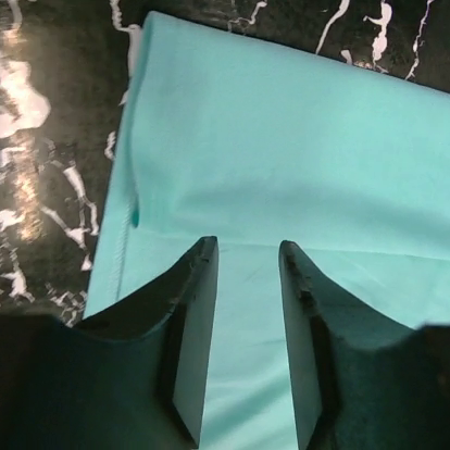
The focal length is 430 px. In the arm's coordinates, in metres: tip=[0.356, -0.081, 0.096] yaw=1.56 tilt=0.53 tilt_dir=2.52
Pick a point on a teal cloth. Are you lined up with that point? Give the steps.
Teal cloth: pixel (449, 208)
Spot straight below the gripper: (197, 163)
Error right in the image ≈ 0.175 m
Error up in the image ≈ -0.051 m
Image right, in the arm's axes = (cos(yaw), sin(yaw)) = (cos(1.56), sin(1.56)) = (0.011, 1.000)
Image up, in the arm's axes = (-sin(yaw), cos(yaw)) = (-1.000, 0.011)
Move = error right × image right + error up × image up = 0.175 × (0.011, 1.000) + (-0.051) × (-1.000, 0.011) = (0.053, 0.174) m
New position = tip + move = (0.356, -0.081) + (0.053, 0.174) = (0.409, 0.093) m
Distance to move = √(0.053² + 0.174²) = 0.182 m
Lined up (within 0.02 m)? 0.182 ≥ 0.02, so no
